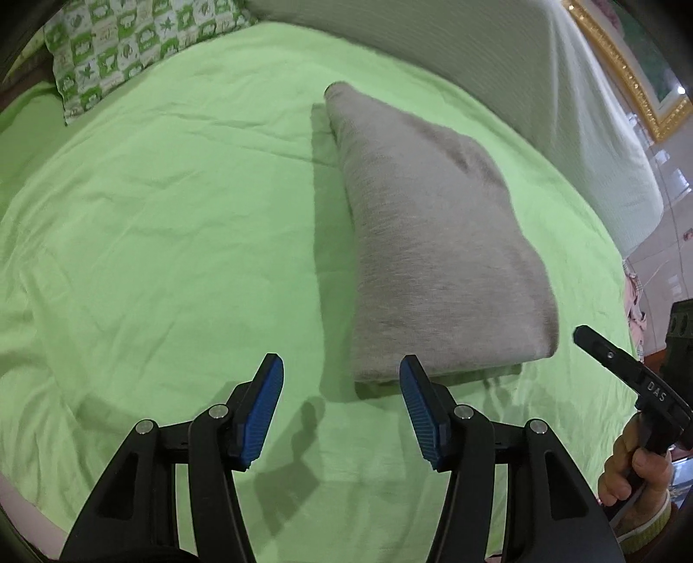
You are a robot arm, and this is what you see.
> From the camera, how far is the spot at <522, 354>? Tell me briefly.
7 inches.
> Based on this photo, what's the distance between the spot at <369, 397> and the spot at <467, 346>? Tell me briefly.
It's about 3 inches.
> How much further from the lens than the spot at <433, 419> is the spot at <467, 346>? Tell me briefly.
Something like 3 inches.
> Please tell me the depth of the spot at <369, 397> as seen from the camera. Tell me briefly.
I'd say 7 inches.
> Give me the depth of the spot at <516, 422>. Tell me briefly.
Approximately 9 inches.
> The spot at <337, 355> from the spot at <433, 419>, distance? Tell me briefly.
Looks like 4 inches.
